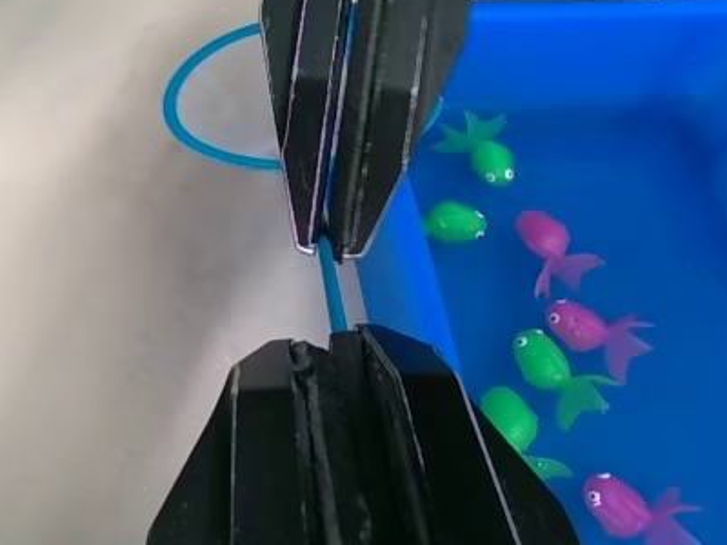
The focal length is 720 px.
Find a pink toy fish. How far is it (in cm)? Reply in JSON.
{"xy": [573, 324], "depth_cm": 26.3}
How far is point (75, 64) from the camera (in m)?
0.331
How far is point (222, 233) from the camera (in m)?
0.292
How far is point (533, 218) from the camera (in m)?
0.284
